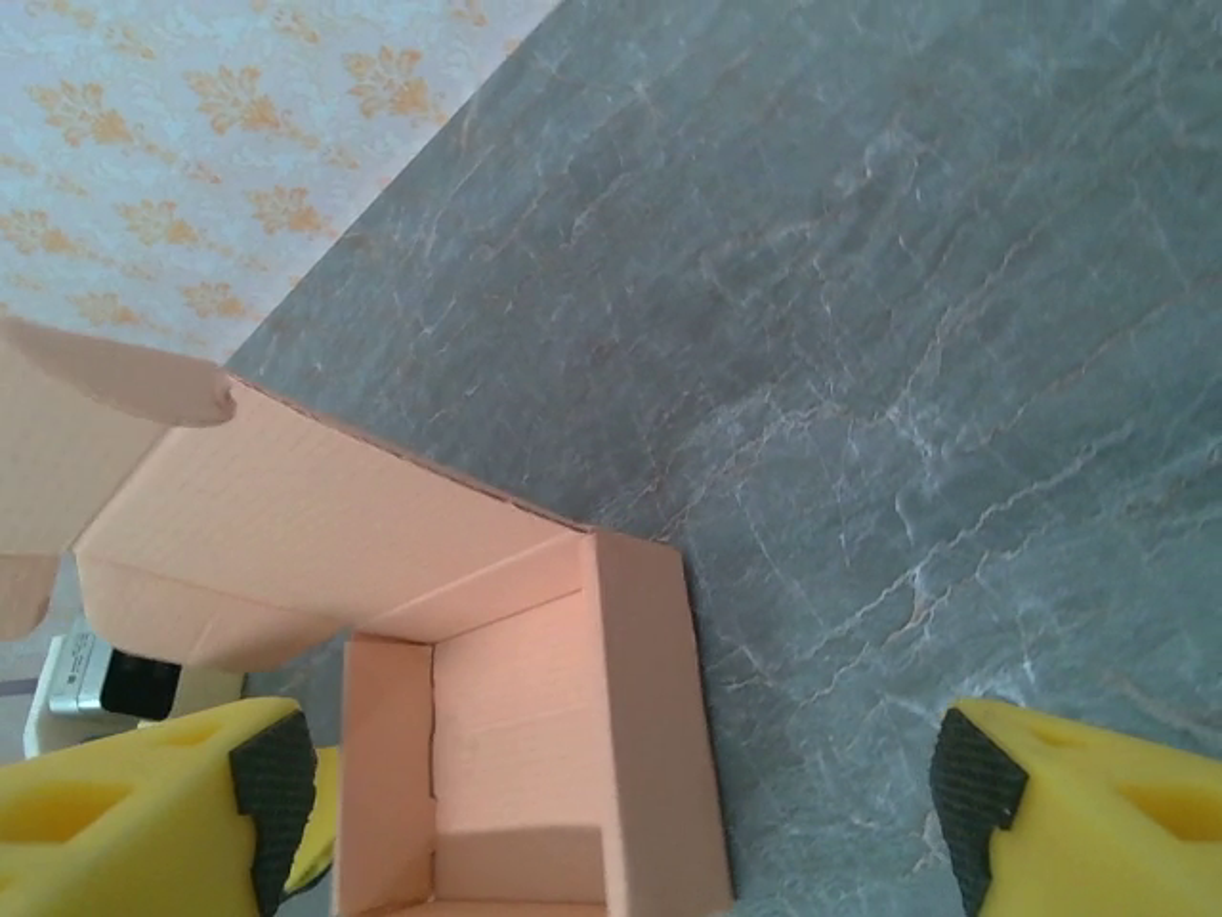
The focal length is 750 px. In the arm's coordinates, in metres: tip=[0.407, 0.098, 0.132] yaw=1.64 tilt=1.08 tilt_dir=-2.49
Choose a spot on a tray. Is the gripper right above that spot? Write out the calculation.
Tray: pixel (556, 747)
Spot straight below the gripper: (982, 738)
Gap right in the image ≈ -0.141 m
Gap up in the image ≈ -0.002 m
Image right, in the arm's axes = (cos(yaw), sin(yaw)) = (cos(1.64), sin(1.64)) = (-0.069, 0.998)
Image up, in the arm's axes = (-sin(yaw), cos(yaw)) = (-0.998, -0.069)
Move = gap right × image right + gap up × image up = -0.141 × (-0.069, 0.998) + (-0.002) × (-0.998, -0.069) = (0.012, -0.141) m
Target = tip + move = (0.407, 0.098) + (0.012, -0.141) = (0.419, -0.043) m
Distance to move = √(0.012² + (-0.141)²) = 0.142 m
Lined up (within 0.02 m)? 0.142 ≥ 0.02, so no
